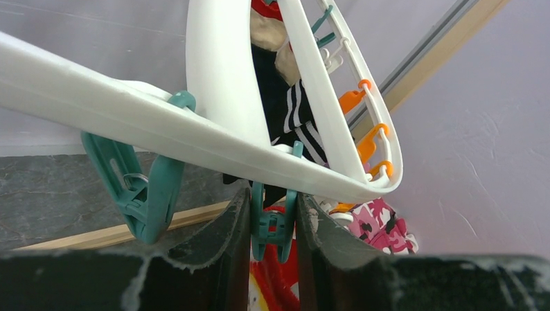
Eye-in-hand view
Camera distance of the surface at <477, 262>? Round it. roughly 3 cm
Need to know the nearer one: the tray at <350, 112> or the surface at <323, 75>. tray not visible
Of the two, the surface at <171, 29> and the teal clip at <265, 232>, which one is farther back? the surface at <171, 29>
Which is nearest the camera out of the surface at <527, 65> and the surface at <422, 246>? the surface at <527, 65>
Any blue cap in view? no
